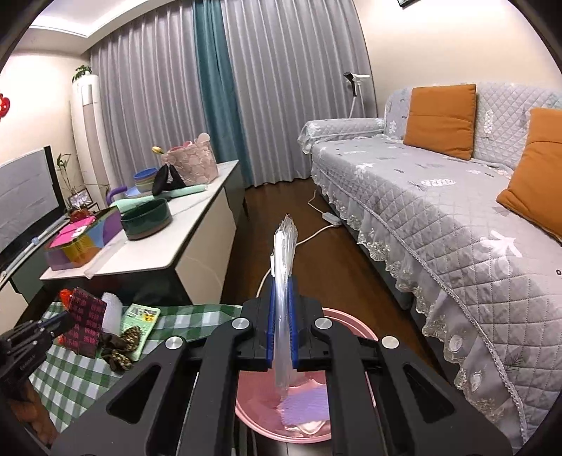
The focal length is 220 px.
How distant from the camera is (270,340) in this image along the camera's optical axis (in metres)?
0.07

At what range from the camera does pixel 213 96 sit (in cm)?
166.4

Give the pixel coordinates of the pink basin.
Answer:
(361, 331)

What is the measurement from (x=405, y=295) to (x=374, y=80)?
2.15 metres

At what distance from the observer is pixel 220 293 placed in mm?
590

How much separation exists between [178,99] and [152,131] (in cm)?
43.2

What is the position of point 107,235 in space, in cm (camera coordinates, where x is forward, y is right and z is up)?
(47.6, -50.0, -1.5)

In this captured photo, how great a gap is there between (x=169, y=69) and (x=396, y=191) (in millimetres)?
2325

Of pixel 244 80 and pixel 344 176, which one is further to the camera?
pixel 244 80

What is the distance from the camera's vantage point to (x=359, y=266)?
870mm

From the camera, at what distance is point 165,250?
38.4 cm

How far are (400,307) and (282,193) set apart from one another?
1.49 m

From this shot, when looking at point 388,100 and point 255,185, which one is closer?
point 388,100

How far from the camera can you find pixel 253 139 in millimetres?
1990

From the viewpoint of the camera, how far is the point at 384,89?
5.085ft

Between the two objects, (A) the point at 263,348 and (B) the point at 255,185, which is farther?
(B) the point at 255,185

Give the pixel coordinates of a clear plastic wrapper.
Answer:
(284, 291)

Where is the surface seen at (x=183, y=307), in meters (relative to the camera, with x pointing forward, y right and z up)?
(0.372, -0.189, -0.151)

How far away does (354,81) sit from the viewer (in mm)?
1571
